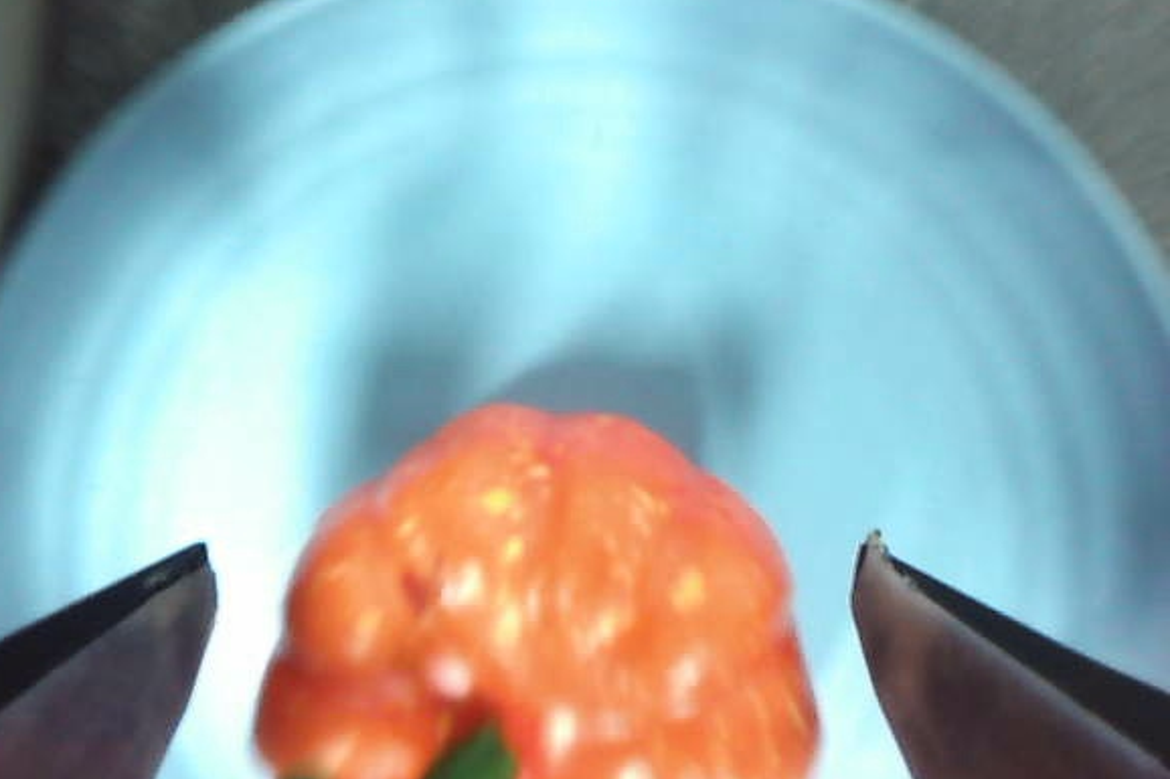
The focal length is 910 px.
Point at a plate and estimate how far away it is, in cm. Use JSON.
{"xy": [523, 172], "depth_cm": 16.0}
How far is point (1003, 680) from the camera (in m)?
0.094
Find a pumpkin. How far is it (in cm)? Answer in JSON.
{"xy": [555, 658], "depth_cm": 11.1}
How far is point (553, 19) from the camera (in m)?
0.143
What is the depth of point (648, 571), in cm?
10.9
